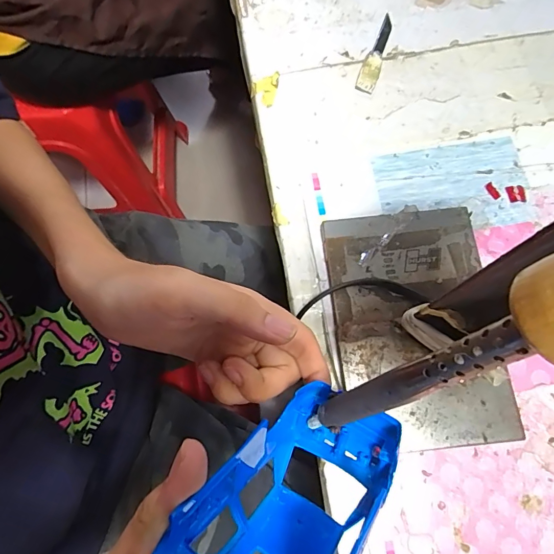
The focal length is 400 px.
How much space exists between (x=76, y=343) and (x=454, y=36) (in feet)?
1.30

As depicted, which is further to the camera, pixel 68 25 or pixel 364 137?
pixel 68 25

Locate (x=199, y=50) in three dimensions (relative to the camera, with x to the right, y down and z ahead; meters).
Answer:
(-0.121, -0.353, 0.620)

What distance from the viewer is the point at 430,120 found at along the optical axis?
305 millimetres

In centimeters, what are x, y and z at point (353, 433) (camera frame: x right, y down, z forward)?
(3.6, 7.3, 18.5)

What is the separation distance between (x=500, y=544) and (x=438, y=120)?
0.919ft

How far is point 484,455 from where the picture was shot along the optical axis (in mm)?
236

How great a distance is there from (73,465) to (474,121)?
386mm

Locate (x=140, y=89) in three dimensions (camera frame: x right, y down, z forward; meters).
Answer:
(-0.323, -0.444, 0.942)

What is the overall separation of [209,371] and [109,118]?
66.1 cm

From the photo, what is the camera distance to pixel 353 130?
0.30m

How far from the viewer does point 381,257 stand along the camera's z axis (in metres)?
0.26

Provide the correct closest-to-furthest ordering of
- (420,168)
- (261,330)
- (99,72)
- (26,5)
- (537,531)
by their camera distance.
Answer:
(261,330), (537,531), (420,168), (26,5), (99,72)

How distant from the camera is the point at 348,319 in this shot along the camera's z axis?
25.1 cm

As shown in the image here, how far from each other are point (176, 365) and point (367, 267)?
1.139ft

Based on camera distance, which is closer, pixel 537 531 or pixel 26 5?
pixel 537 531

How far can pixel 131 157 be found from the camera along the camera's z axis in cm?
78.3

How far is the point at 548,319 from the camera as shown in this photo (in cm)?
7.4

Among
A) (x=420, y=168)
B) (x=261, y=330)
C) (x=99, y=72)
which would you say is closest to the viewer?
(x=261, y=330)

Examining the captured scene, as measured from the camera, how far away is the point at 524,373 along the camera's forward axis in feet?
0.81

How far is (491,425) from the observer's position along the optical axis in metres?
0.23

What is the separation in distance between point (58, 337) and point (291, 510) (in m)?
0.24

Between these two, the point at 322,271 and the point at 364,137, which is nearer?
the point at 322,271
